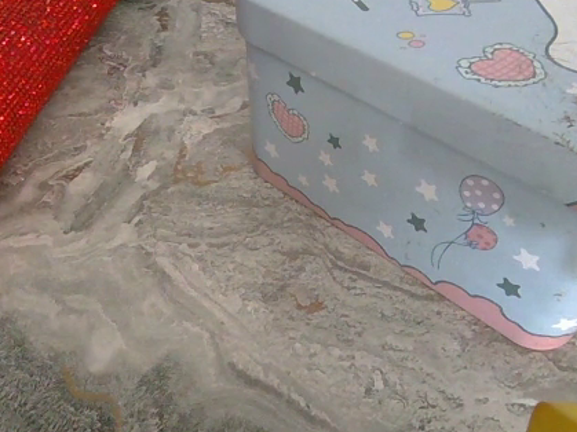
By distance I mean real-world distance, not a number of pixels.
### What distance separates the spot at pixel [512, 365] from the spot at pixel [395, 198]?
59mm

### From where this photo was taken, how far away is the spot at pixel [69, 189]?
204mm

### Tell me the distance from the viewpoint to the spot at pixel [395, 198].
160mm

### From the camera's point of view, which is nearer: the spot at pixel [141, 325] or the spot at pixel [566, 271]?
the spot at pixel [566, 271]

